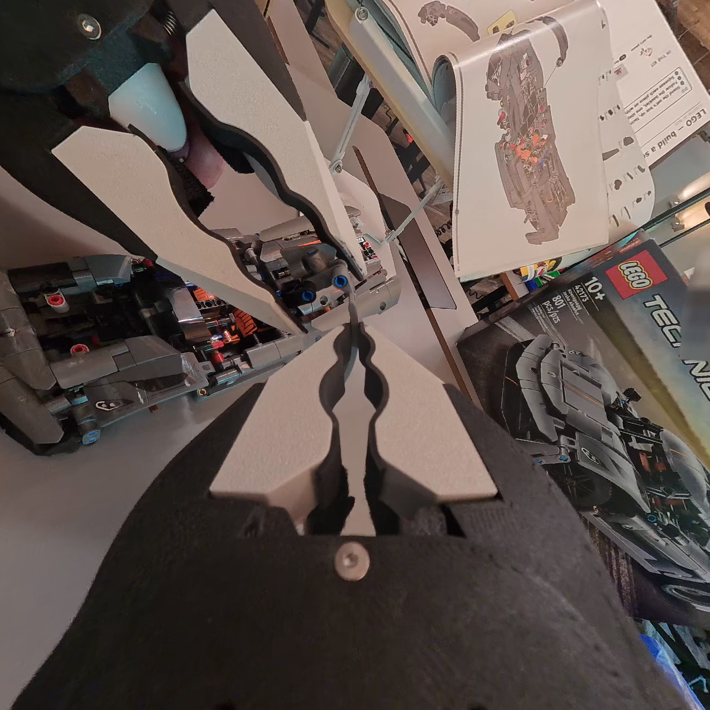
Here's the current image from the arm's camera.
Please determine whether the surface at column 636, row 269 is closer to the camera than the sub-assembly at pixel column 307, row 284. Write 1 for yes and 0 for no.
0

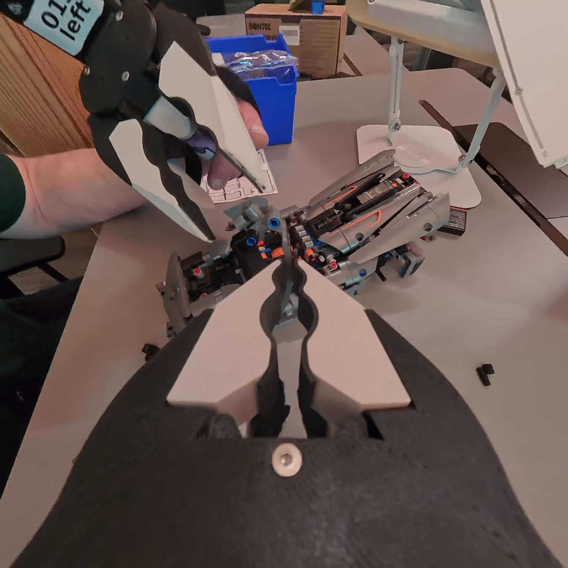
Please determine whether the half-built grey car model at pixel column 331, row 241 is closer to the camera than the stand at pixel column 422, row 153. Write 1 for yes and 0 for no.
1

